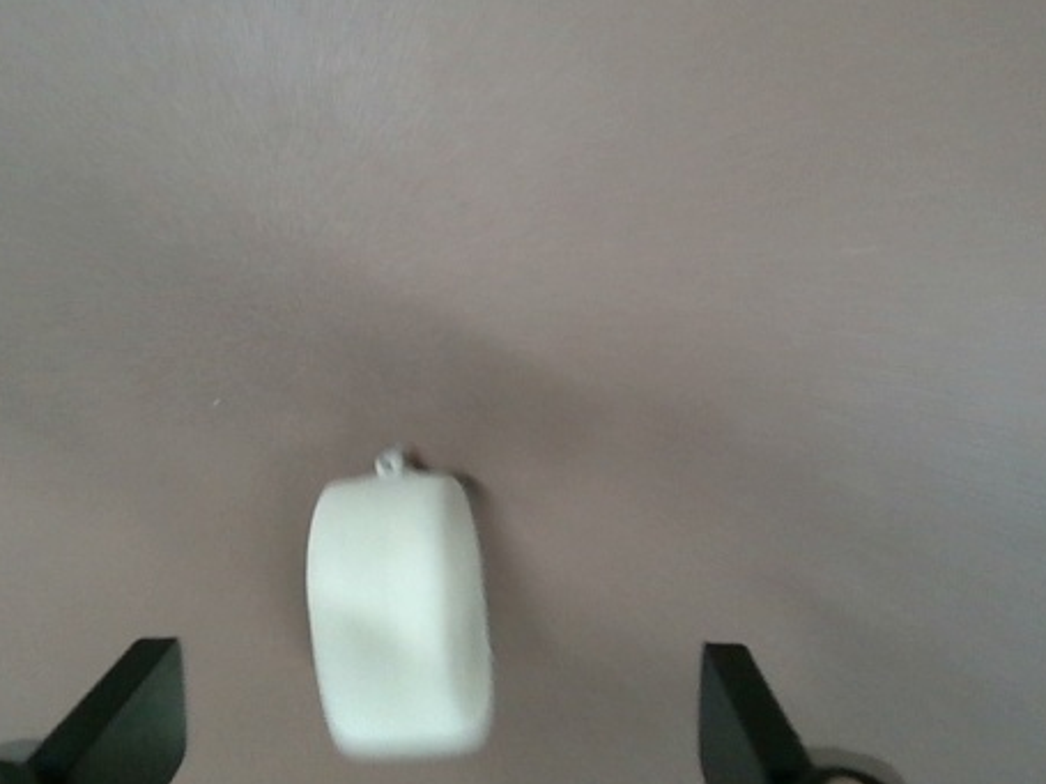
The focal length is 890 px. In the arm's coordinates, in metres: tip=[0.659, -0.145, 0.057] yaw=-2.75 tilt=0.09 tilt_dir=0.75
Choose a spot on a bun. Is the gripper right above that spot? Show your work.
Bun: at (401, 615)
Spot straight below the gripper: (455, 648)
Offset right in the image ~ -0.010 m
Offset up in the image ~ 0.007 m
Image right, in the arm's axes = (cos(yaw), sin(yaw)) = (cos(-2.75), sin(-2.75)) = (-0.924, -0.382)
Image up, in the arm's axes = (-sin(yaw), cos(yaw)) = (0.382, -0.924)
Move = offset right * image right + offset up * image up = -0.010 * (-0.924, -0.382) + 0.007 * (0.382, -0.924) = (0.012, -0.003) m
New position = tip + move = (0.659, -0.145) + (0.012, -0.003) = (0.671, -0.148) m
Distance to move = sqrt(0.012**2 + (-0.003)**2) = 0.012 m
Lined up (within 0.02 m)? 0.012 < 0.02, so yes
